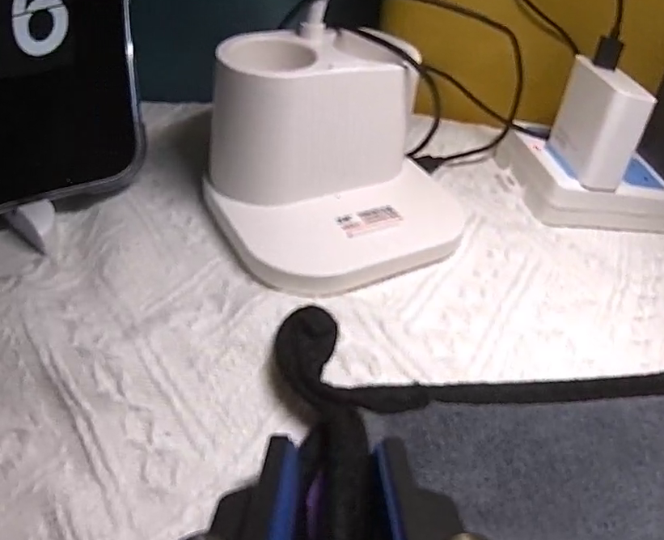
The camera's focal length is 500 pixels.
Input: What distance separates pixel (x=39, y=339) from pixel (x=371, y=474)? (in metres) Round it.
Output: 0.12m
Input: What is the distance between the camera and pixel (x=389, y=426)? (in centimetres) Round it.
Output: 14cm
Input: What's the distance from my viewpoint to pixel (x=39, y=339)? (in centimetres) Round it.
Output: 15cm
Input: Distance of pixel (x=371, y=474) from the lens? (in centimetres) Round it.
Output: 11cm
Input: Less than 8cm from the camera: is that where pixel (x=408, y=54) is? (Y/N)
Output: N
